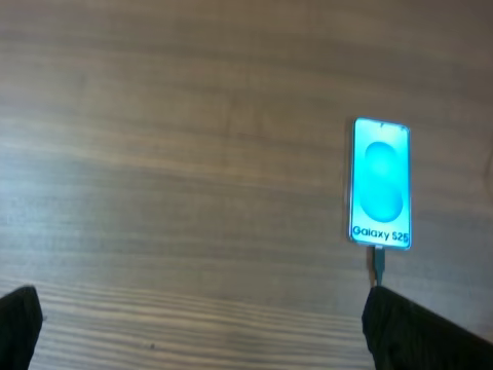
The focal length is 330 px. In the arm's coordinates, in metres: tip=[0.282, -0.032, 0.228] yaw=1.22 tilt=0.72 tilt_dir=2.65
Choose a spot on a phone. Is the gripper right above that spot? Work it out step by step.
Phone: pixel (381, 207)
Where the gripper would land: (174, 281)
Error right in the picture: about 0.227 m
Error up in the picture: about 0.080 m
Picture right, in the arm's axes = (cos(yaw), sin(yaw)) = (cos(1.22), sin(1.22)) = (0.344, 0.939)
Picture up, in the arm's axes = (-sin(yaw), cos(yaw)) = (-0.939, 0.344)
Move = error right * picture right + error up * picture up = 0.227 * (0.344, 0.939) + 0.080 * (-0.939, 0.344) = (0.003, 0.241) m
Goal = tip + move = (0.282, -0.032) + (0.003, 0.241) = (0.285, 0.209) m
Distance to move = sqrt(0.003^2 + 0.241^2) = 0.241 m
Lined up (within 0.02 m)? 0.241 >= 0.02, so no
